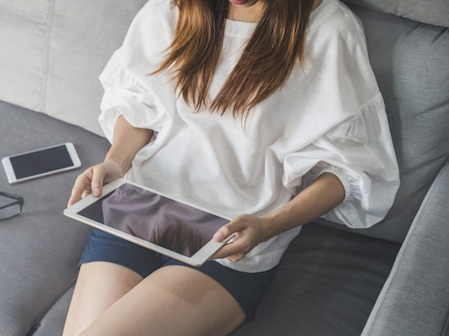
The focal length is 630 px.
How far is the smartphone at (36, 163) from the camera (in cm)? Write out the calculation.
Edges: (4, 171), (78, 153)
Actual size across the view ≈ 19.5 cm
Size in the image = √((78 - 4)² + (171 - 153)²) = 76 px
Distance from the camera = focal length · actual size / size in the image = 630 · 19.5 / 76 = 161.6 cm
